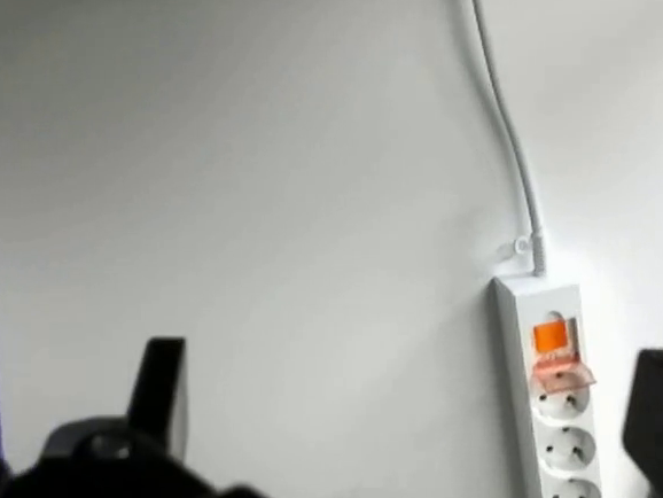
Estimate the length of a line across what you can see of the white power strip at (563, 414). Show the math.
True span: about 5.5 cm
Opposite edges: (516, 422), (593, 410)
Span in the image = sqrt((593 - 516)^2 + (422 - 410)^2) = 78 px
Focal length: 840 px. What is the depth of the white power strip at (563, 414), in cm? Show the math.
Depth = focal length * true span / span in the image = 840 * 5.5 / 78 = 59.2 cm
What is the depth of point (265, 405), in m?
0.631
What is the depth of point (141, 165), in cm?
56.8
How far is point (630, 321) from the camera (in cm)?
61.8
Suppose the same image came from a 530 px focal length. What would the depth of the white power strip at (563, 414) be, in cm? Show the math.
Depth = focal length * true span / span in the image = 530 * 5.5 / 78 = 37.4 cm
